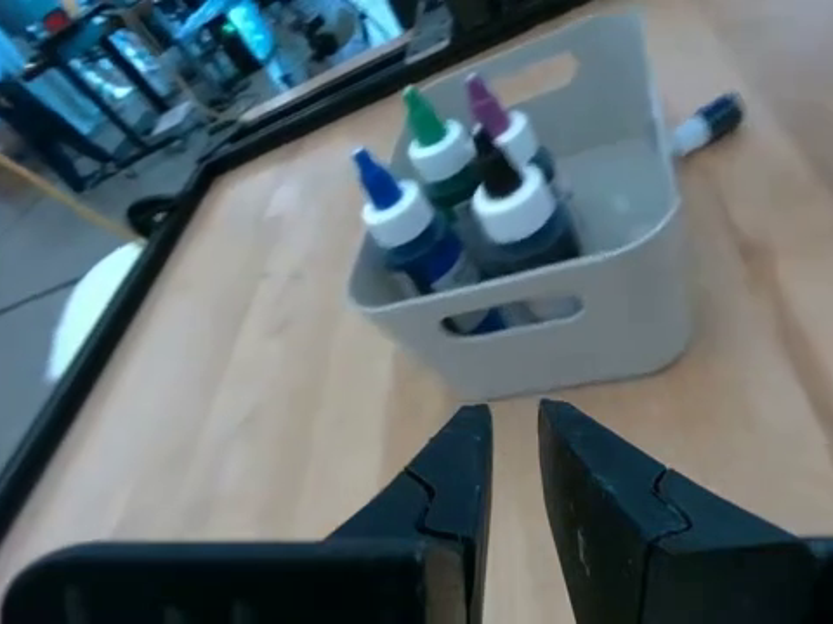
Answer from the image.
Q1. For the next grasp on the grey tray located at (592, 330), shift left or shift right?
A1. right

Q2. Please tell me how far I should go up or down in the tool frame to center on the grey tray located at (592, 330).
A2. down 2.3 cm

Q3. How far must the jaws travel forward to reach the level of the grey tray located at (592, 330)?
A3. 10.6 cm

